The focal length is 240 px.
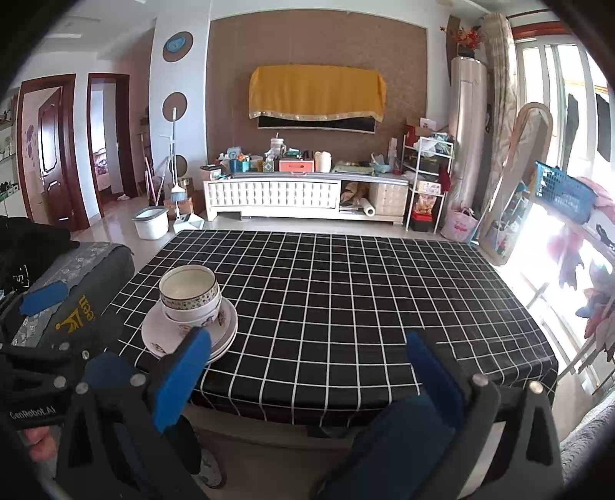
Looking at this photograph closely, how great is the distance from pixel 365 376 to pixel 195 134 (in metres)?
2.40

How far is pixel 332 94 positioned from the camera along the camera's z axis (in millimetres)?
1618

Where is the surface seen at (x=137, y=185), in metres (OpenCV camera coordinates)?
(-2.669, -1.196, 2.826)

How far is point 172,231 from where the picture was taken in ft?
5.77

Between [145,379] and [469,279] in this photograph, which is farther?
[469,279]

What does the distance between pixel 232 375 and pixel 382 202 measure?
73.32 inches

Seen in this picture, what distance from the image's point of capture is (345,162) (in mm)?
1856

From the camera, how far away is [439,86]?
1.50 meters

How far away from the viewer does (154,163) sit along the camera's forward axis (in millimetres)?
1969

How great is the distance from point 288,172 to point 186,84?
57.55 inches

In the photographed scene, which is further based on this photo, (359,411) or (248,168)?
(248,168)

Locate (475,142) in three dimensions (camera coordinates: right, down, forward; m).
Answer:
(1.427, -1.020, 1.444)

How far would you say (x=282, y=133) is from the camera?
1879mm

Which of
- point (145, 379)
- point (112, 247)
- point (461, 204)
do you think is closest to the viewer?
point (145, 379)

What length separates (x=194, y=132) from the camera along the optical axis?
1.84 metres

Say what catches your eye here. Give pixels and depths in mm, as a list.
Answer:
- white TV cabinet (304, 198): 1871 mm

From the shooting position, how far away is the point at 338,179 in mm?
1783

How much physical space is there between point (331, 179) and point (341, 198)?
0.26 m
